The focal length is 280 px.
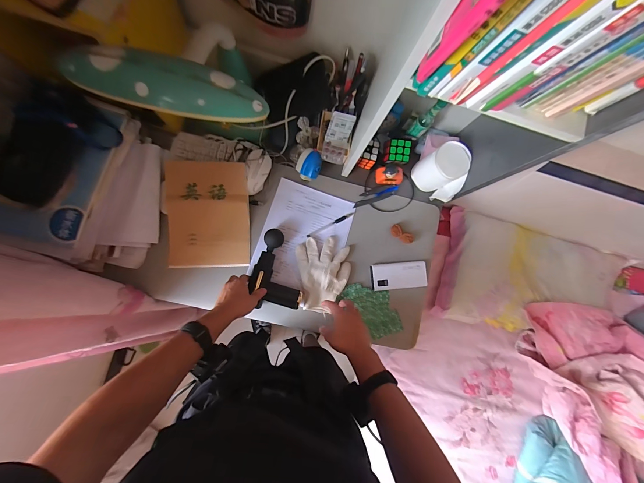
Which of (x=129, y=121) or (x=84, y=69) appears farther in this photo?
(x=129, y=121)

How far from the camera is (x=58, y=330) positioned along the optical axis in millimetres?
496

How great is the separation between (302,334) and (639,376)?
108.3 centimetres

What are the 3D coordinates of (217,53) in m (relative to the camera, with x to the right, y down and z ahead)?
(-0.211, -0.379, 0.562)

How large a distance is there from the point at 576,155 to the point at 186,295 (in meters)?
1.492

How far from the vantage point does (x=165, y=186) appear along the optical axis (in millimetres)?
637

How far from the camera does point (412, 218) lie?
0.727 metres

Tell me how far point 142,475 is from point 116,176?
523 mm

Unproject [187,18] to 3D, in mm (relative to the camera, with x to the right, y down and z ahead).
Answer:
(-284, -472, 588)

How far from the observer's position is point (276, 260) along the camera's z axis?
26.85 inches

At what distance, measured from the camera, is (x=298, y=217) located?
69.6cm

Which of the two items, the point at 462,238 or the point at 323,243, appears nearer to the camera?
the point at 323,243

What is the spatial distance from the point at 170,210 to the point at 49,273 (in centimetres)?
25.3

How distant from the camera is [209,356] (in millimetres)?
470

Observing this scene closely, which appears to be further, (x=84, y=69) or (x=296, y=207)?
(x=296, y=207)

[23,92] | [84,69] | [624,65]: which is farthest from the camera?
[23,92]

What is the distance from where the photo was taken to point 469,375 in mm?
892

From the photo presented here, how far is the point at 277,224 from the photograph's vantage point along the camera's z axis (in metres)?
0.688

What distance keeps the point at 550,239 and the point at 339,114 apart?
29.97 inches

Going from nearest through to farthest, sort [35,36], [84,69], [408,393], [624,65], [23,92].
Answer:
[624,65], [84,69], [35,36], [23,92], [408,393]

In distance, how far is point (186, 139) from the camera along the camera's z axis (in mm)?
660

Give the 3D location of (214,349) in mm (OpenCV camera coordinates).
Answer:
(-186, 186, 480)

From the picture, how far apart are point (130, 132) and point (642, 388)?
1.482m
